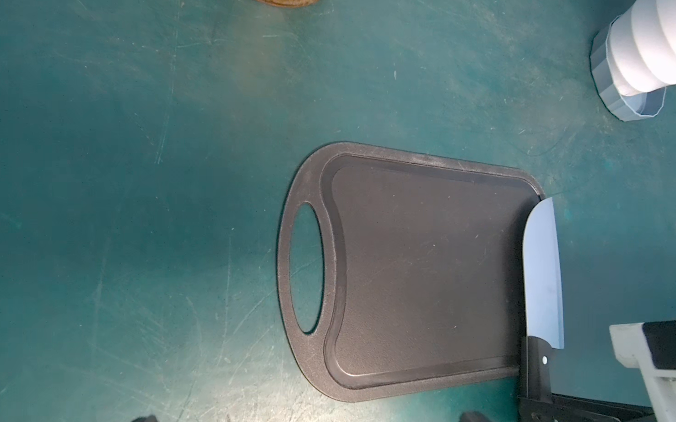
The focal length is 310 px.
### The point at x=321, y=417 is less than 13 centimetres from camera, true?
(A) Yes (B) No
(B) No

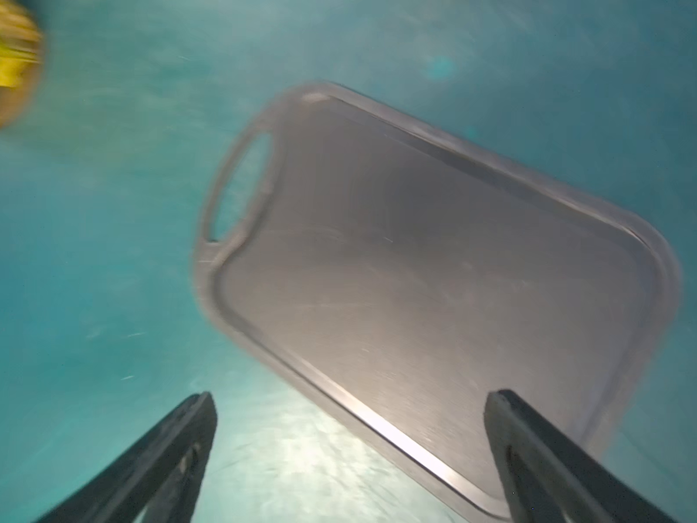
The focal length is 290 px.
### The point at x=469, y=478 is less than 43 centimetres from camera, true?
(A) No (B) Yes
(B) Yes

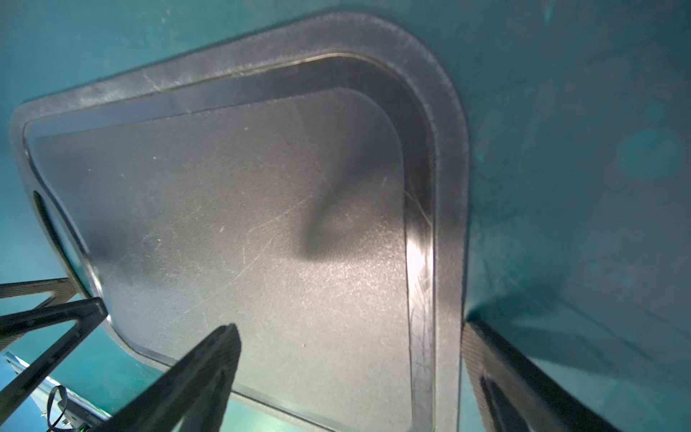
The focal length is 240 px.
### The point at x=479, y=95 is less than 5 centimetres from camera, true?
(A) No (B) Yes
(A) No

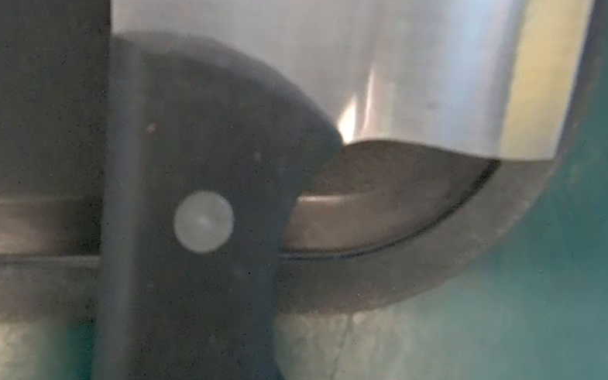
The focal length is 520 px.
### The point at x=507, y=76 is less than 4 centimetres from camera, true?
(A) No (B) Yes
(A) No

